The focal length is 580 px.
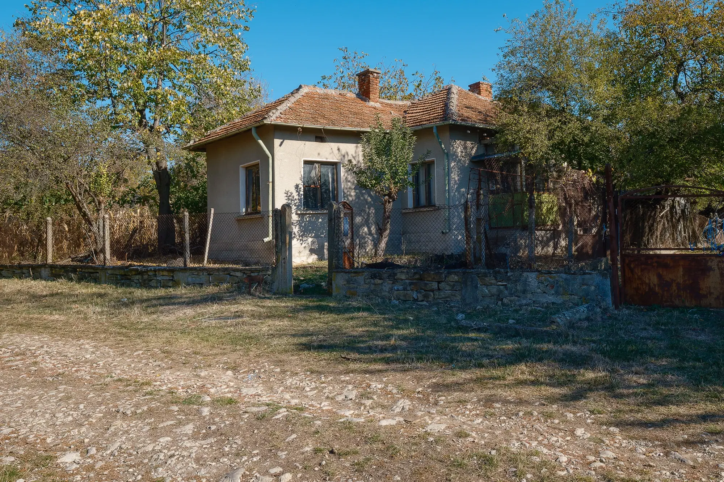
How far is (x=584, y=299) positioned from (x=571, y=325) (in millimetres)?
1290

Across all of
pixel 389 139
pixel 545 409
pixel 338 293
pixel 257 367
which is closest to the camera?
pixel 545 409

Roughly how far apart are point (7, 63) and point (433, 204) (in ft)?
41.8

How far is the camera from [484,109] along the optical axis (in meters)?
17.1

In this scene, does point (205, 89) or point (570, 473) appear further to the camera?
point (205, 89)

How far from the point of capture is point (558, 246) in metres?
10.7

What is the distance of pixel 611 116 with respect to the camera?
14.2 m

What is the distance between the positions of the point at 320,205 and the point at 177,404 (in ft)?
37.9

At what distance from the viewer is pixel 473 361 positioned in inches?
214

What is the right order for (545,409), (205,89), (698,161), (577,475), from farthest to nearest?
(205,89)
(698,161)
(545,409)
(577,475)

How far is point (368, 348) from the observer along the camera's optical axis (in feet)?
20.2

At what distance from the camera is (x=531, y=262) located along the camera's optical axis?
914 cm

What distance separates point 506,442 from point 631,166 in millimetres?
10460

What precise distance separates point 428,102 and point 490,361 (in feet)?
44.5

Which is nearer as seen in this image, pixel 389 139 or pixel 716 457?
pixel 716 457

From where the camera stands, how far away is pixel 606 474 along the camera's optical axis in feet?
10.1

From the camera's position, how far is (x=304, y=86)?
17.4 meters

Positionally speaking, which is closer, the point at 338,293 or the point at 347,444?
the point at 347,444

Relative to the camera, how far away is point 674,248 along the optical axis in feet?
25.4

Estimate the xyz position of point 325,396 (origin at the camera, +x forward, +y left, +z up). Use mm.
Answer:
(4648, 289, -1245)

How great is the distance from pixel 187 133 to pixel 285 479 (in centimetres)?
1873

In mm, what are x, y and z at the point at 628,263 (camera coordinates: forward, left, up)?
(8188, -3769, -312)

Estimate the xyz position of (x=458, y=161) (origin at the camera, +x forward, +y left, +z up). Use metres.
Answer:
(15.70, -2.61, 2.15)
